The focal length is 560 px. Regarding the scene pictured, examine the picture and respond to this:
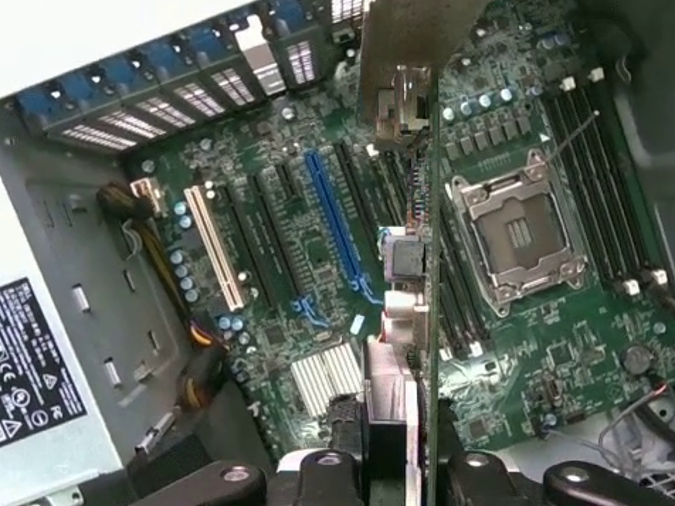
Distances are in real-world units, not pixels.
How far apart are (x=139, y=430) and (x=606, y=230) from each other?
0.318 m

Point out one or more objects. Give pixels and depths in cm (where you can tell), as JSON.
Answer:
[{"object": "gpu", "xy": [426, 248]}, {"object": "CPU socket", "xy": [516, 228], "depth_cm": 38.0}, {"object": "motherboard", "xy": [559, 333], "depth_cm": 38.7}]

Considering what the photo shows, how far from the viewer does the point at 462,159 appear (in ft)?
1.239

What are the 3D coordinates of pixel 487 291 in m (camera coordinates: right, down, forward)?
(0.103, 0.026, 0.381)

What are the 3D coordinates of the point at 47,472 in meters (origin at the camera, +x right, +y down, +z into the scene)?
(-0.127, 0.096, 0.247)

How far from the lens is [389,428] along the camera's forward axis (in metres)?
0.120

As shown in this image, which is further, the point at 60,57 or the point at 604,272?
the point at 604,272

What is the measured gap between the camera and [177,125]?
0.356 metres

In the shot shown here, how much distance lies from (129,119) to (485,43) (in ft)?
0.764

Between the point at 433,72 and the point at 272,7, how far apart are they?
0.522 feet

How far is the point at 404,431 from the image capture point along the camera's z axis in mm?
120

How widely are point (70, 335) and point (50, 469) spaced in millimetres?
60

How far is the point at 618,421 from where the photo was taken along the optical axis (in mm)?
374

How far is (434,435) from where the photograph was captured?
11.5 centimetres

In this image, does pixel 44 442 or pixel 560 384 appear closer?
pixel 44 442

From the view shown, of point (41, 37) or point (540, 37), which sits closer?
point (41, 37)

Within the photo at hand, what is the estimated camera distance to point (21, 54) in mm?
229

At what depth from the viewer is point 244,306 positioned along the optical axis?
37.8 centimetres
